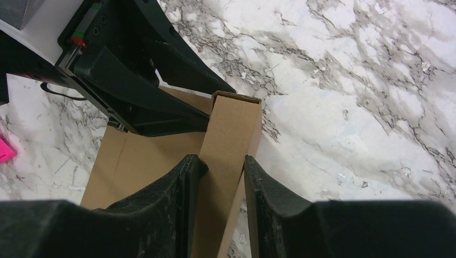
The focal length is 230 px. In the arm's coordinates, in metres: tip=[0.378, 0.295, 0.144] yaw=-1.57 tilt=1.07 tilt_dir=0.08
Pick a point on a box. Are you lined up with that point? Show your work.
Box: at (231, 123)
Going straight down, the gripper lands at: (221, 160)
Gap right in the picture ≈ 0.007 m
Gap up in the picture ≈ 0.022 m
Picture right, in the arm's axes = (cos(yaw), sin(yaw)) = (cos(-1.57), sin(-1.57)) = (0.001, -1.000)
Picture up, in the arm's axes = (-sin(yaw), cos(yaw)) = (1.000, 0.001)
Move = gap right × picture right + gap up × picture up = 0.007 × (0.001, -1.000) + 0.022 × (1.000, 0.001) = (0.022, -0.007) m
New position = tip + move = (0.378, 0.295) + (0.022, -0.007) = (0.400, 0.288) m
Distance to move = √(0.022² + (-0.007)²) = 0.023 m
Lined up (within 0.02 m)? 0.023 ≥ 0.02, so no
